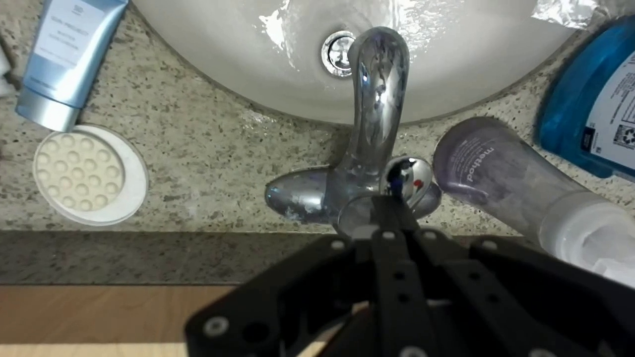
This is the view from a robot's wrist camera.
Q: Give me the range from the camera to the spot at pixel (530, 67). Tell me briefly.
A: Roughly 31.1 cm.
Q: Which of the spot at pixel (194, 170) and the spot at pixel (182, 281) is at the front, depth-wise? Tell me briefly.
A: The spot at pixel (182, 281) is closer.
Q: dist the spot at pixel (382, 47) to the spot at pixel (530, 67)? Tell me briefly.
A: Close to 16.0 cm.
Q: I need to know: is the spot at pixel (522, 76) nearer the camera than the spot at pixel (584, 247) is?
A: No
Q: How far is the spot at pixel (304, 41) from me, looking through this camera? Tell me briefly.
A: Roughly 29.5 cm.
